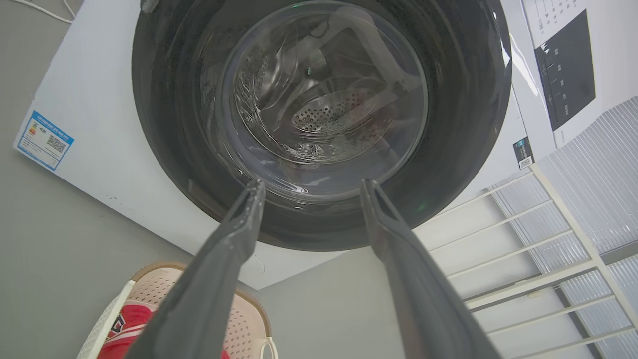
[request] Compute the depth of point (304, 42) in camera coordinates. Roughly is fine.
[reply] 339 millimetres
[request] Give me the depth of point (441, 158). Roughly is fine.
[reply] 366 millimetres
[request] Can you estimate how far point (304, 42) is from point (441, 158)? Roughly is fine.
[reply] 262 millimetres
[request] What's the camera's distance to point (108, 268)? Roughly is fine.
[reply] 464 millimetres
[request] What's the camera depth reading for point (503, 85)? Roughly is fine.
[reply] 297 millimetres
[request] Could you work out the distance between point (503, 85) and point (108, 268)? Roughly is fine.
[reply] 728 millimetres
